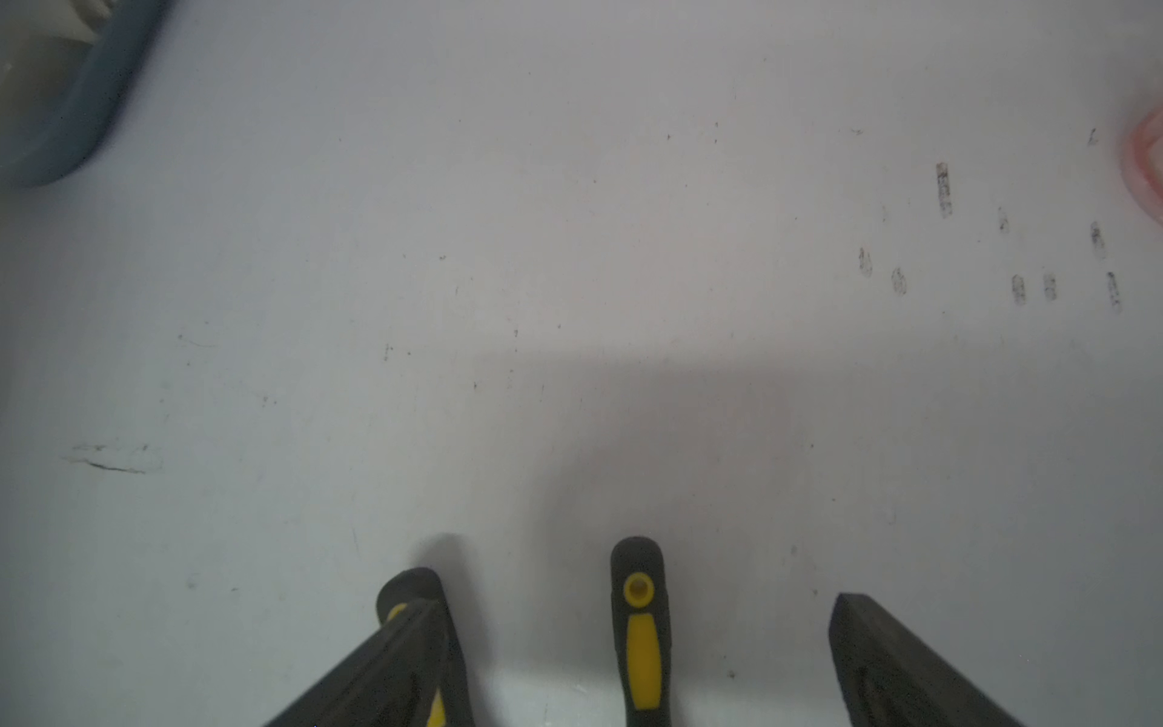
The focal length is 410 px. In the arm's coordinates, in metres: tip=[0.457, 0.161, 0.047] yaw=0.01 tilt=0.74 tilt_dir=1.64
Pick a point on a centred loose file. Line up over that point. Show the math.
Centred loose file: at (640, 634)
Going straight down, the gripper lands at: (622, 594)
Offset right in the picture ≈ 0.005 m
Offset up in the picture ≈ -0.009 m
Picture right, in the arm's axes = (cos(yaw), sin(yaw)) = (cos(0.01), sin(0.01)) = (1.000, 0.010)
Picture up, in the arm's axes = (-sin(yaw), cos(yaw)) = (-0.010, 1.000)
Move = offset right × picture right + offset up × picture up = 0.005 × (1.000, 0.010) + (-0.009) × (-0.010, 1.000) = (0.005, -0.009) m
New position = tip + move = (0.457, 0.161) + (0.005, -0.009) = (0.462, 0.152) m
Distance to move = √(0.005² + (-0.009)²) = 0.010 m
Lined up already (within 0.02 m)? 0.010 < 0.02, so yes
